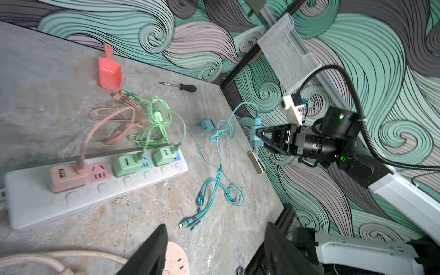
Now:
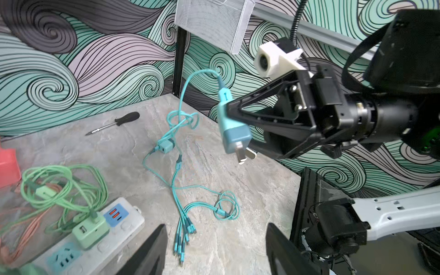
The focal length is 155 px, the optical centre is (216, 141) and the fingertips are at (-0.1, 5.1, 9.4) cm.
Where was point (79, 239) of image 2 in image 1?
[162, 157]
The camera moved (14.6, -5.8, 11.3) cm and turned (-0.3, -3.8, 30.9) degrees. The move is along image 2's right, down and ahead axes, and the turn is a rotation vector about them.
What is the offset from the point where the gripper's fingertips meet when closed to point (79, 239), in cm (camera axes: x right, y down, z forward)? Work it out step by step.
In image 1: (162, 157)
Lens distortion: small
Without the rotation = (162, 157) rotated by (0.3, 3.8, -30.9) degrees = (188, 178)
Disparity in x = 188 - 79 = 109 px
Pixels from centre = 188 - 216 = -28 px
Depth = (focal length * move right - pixels from centre * move ahead) / disparity = (155 * 14.6 - (-28) * 11.3) / 109 = (2263 - (-316.4)) / 109 = 2579.4 / 109 = 23.7 cm
Right of the camera ≈ -21.1 cm
Down from the camera ≈ 14.1 cm
From the fingertips = (right, down, depth) - fingertips = (-21.1, 14.1, 23.7) - (-0.1, 5.1, 9.4) = (-21.0, 9.0, 14.3) cm
Is that point where the fingertips would close? no
